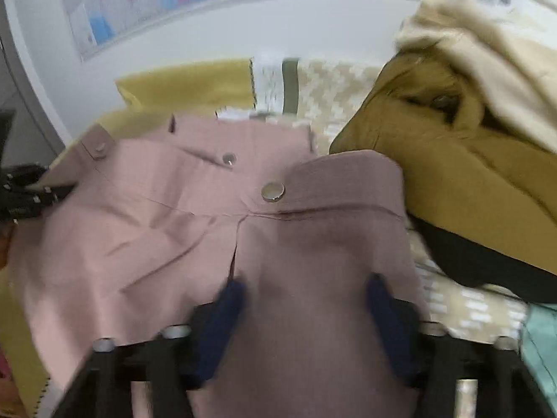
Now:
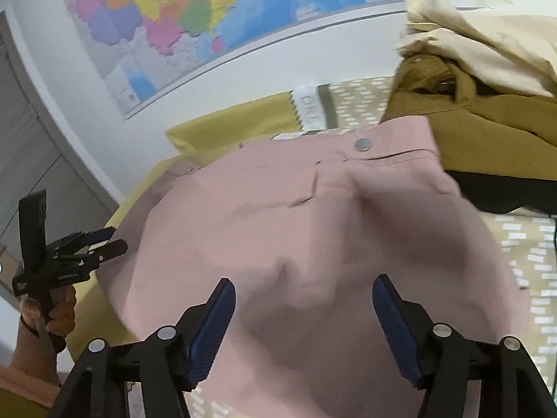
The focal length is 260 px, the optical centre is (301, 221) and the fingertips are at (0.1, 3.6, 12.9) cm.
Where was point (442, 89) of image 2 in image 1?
[438, 105]
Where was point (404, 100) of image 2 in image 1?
[385, 108]
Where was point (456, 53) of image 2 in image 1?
[473, 67]
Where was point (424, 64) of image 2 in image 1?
[425, 68]
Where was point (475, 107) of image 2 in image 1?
[476, 143]
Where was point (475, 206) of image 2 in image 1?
[442, 271]
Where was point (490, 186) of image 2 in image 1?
[467, 254]
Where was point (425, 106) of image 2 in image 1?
[409, 123]
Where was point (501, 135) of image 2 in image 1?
[500, 193]
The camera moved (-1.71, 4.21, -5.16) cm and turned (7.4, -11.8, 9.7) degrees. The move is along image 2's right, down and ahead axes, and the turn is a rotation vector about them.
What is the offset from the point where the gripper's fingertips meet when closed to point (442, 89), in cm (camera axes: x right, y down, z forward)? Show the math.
In image 1: (438, 105)
Lens distortion: too large to triangulate
Depth ≈ 19.8 cm
Right of the camera ≈ 13.5 cm
Down from the camera ≈ -12.6 cm
From the fingertips = (right, down, depth) − fingertips = (13.5, -12.6, 19.8) − (0.1, 3.6, 12.9) = (13.4, -16.2, 6.9) cm
If I closed now, would that point be between the fingertips? no
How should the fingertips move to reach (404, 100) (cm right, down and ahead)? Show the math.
In image 1: (385, 108)
Lens distortion: too large to triangulate
Depth ≈ 20.8 cm
Right of the camera ≈ 9.5 cm
Down from the camera ≈ -11.2 cm
From the fingertips = (right, down, depth) − fingertips = (9.5, -11.2, 20.8) − (0.1, 3.6, 12.9) = (9.4, -14.8, 7.9) cm
If I closed now, would that point be between the fingertips? no
